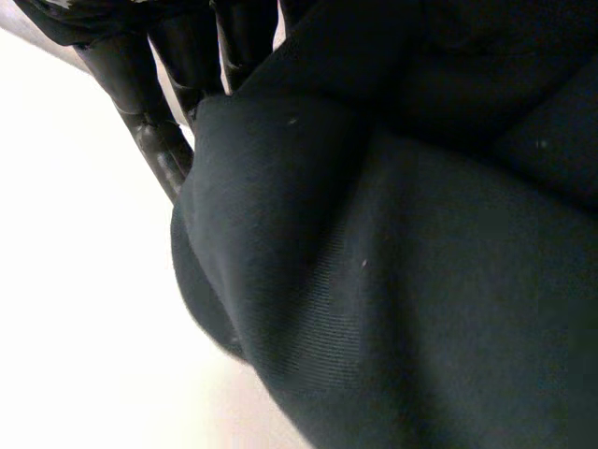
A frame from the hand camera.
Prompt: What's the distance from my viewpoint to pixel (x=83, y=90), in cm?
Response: The camera is 49.3 centimetres from pixel (x=83, y=90).

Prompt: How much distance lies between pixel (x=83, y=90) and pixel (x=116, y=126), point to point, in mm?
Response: I get 72 millimetres.

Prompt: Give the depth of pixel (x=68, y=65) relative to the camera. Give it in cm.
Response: 50.3 centimetres.

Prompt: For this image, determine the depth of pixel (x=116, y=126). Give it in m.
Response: The depth is 0.484 metres.

